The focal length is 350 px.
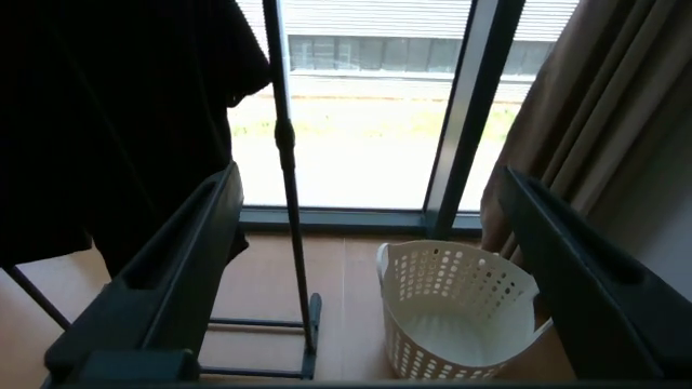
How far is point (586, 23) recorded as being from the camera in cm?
76.6

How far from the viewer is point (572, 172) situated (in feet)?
3.308

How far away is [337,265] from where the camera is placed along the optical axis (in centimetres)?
134.7

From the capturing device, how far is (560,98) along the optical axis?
893mm

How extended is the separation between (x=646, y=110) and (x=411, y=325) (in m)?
0.855

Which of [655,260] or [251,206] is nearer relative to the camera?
[655,260]

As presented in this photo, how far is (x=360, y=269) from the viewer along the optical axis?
134.3 centimetres

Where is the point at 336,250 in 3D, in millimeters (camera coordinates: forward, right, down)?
(1399, -25, 207)

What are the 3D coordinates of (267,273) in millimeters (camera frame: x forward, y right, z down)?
(1302, -280, 281)

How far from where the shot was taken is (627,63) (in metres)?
0.790

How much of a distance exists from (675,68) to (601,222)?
0.453 meters

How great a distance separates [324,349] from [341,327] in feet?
0.296

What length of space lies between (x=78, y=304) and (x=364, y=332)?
0.994 m

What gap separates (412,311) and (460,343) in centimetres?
17.1

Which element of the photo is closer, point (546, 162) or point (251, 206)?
point (546, 162)

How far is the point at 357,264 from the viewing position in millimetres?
1359

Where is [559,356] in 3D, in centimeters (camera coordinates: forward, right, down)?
(108.4, 67.4, 49.2)

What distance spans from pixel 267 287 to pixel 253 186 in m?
0.503

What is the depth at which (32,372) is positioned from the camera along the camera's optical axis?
103.0 cm

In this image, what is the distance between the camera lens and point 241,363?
3.475 ft

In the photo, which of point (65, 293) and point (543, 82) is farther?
point (65, 293)
